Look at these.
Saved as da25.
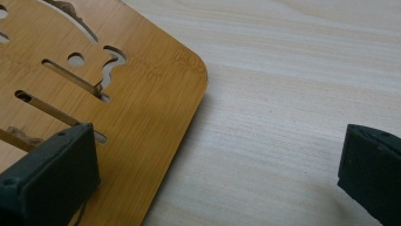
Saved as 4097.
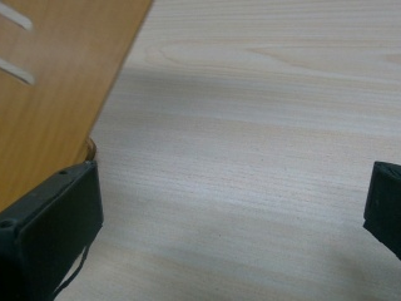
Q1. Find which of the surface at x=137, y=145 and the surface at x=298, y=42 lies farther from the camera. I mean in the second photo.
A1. surface at x=298, y=42

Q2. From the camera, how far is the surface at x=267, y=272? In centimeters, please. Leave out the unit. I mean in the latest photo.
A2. 10.7

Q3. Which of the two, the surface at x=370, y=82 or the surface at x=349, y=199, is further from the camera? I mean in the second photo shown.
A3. surface at x=370, y=82

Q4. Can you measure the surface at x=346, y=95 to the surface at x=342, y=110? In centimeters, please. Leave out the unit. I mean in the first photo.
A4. 1.0

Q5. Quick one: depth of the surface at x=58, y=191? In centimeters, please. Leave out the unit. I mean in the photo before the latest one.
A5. 6.0

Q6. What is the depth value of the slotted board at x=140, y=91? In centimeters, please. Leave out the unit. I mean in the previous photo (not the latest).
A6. 9.9

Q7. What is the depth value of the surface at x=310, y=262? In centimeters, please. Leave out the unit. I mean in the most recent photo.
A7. 10.6

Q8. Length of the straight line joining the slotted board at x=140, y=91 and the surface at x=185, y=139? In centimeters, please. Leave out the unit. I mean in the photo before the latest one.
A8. 3.9

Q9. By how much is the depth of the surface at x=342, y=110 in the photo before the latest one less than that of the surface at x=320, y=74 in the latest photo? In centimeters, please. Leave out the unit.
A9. 4.4

